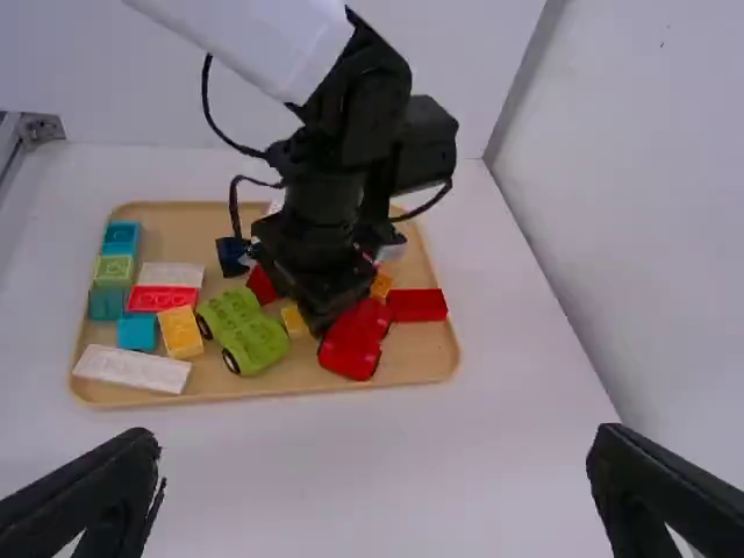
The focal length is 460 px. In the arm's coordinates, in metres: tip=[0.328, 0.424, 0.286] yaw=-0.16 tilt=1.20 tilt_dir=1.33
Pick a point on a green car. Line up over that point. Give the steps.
Green car: at (254, 342)
Spot straight below the gripper: below the picture
Gap right in the picture: about -0.066 m
Gap up in the picture: about 0.218 m
Picture right, in the arm's axes = (cos(yaw), sin(yaw)) = (cos(-0.16), sin(-0.16)) = (0.987, -0.159)
Picture up, in the arm's axes = (-sin(yaw), cos(yaw)) = (0.159, 0.987)
Move = gap right * picture right + gap up * picture up = -0.066 * (0.987, -0.159) + 0.218 * (0.159, 0.987) = (-0.030, 0.226) m
New position = tip + move = (0.328, 0.424) + (-0.030, 0.226) = (0.298, 0.650) m
Distance to move = sqrt((-0.030)^2 + 0.226^2) = 0.228 m
Lined up to begin with (within 0.02 m)? 0.228 >= 0.02, so no
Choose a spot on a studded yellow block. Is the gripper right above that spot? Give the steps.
Studded yellow block: at (181, 337)
Spot straight below the gripper: below the picture
Gap right in the picture: about -0.133 m
Gap up in the picture: about 0.217 m
Picture right, in the arm's axes = (cos(yaw), sin(yaw)) = (cos(-0.16), sin(-0.16)) = (0.987, -0.159)
Picture up, in the arm's axes = (-sin(yaw), cos(yaw)) = (0.159, 0.987)
Move = gap right * picture right + gap up * picture up = -0.133 * (0.987, -0.159) + 0.217 * (0.159, 0.987) = (-0.097, 0.235) m
New position = tip + move = (0.328, 0.424) + (-0.097, 0.235) = (0.231, 0.659) m
Distance to move = sqrt((-0.097)^2 + 0.235^2) = 0.254 m
Lined up (within 0.02 m)? 0.254 >= 0.02, so no
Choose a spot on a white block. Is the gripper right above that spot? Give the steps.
White block: at (101, 363)
Spot straight below the gripper: below the picture
Gap right in the picture: about -0.197 m
Gap up in the picture: about 0.186 m
Picture right, in the arm's axes = (cos(yaw), sin(yaw)) = (cos(-0.16), sin(-0.16)) = (0.987, -0.159)
Picture up, in the arm's axes = (-sin(yaw), cos(yaw)) = (0.159, 0.987)
Move = gap right * picture right + gap up * picture up = -0.197 * (0.987, -0.159) + 0.186 * (0.159, 0.987) = (-0.165, 0.215) m
New position = tip + move = (0.328, 0.424) + (-0.165, 0.215) = (0.163, 0.639) m
Distance to move = sqrt((-0.165)^2 + 0.215^2) = 0.271 m
Lined up (within 0.02 m)? 0.271 >= 0.02, so no
